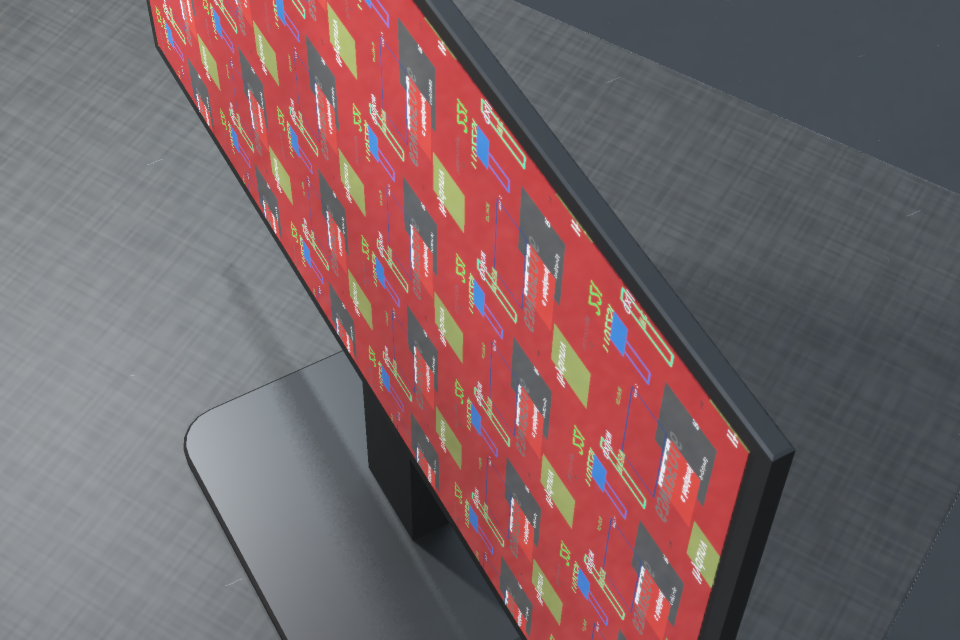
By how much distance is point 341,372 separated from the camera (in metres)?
1.061

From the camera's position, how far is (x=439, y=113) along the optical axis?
62.1 centimetres

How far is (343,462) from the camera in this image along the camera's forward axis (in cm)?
102.5

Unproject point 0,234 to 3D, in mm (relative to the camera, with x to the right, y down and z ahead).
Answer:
(-310, -55, 1130)

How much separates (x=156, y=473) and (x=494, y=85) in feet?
1.740

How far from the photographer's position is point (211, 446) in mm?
1030

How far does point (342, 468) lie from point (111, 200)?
0.262 m

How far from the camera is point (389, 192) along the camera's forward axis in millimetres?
718

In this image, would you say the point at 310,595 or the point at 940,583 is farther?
the point at 940,583

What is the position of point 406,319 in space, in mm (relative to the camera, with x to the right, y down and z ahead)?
(-33, 0, 774)

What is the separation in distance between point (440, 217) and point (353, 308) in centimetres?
19.4

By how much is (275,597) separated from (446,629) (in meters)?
0.097

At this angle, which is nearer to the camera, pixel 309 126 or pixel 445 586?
pixel 309 126

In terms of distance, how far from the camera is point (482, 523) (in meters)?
0.799

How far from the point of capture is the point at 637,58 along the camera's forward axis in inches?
48.32

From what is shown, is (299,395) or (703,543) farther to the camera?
(299,395)

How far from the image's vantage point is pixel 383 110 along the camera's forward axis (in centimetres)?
68.0
